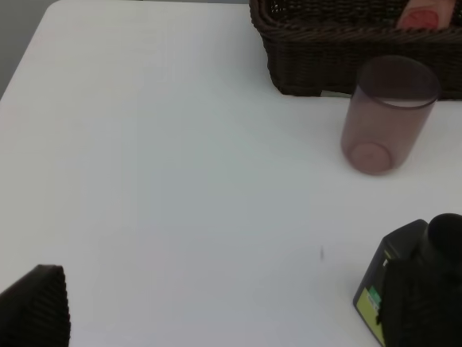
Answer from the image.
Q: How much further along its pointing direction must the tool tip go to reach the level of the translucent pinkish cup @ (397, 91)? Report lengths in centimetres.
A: Close to 29.6 centimetres.
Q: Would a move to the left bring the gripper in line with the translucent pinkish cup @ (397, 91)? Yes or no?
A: no
